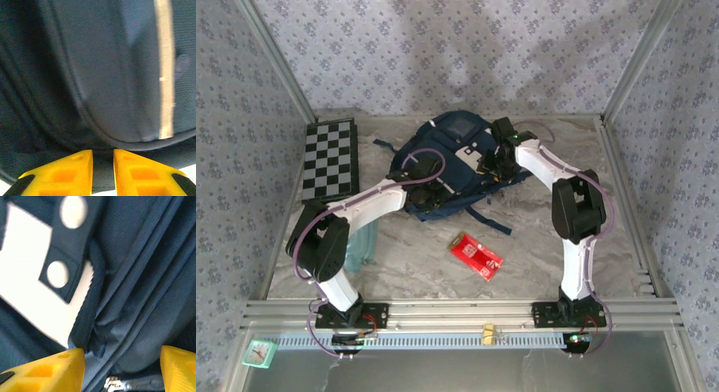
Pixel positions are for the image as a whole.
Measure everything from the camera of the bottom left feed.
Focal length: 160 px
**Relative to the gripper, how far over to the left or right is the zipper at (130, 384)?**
The side offset from the fingertips to the zipper at (130, 384) works out to 5 mm right.

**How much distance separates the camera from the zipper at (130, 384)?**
From the look of it, the zipper at (130, 384) is 94 mm from the camera.

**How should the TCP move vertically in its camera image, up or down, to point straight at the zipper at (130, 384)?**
To be aimed dead at the zipper at (130, 384), I should move in my camera view down.

